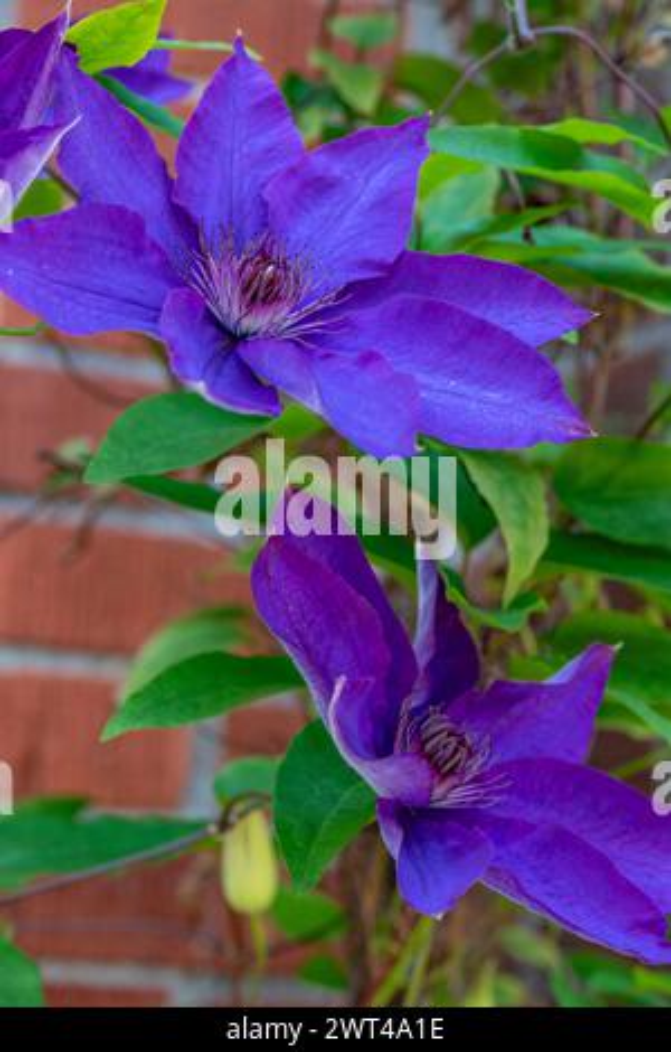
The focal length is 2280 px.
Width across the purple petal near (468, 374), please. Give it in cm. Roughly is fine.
about 3 cm

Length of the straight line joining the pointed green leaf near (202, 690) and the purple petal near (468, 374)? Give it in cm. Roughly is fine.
about 17 cm

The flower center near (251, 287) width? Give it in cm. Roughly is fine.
about 3 cm

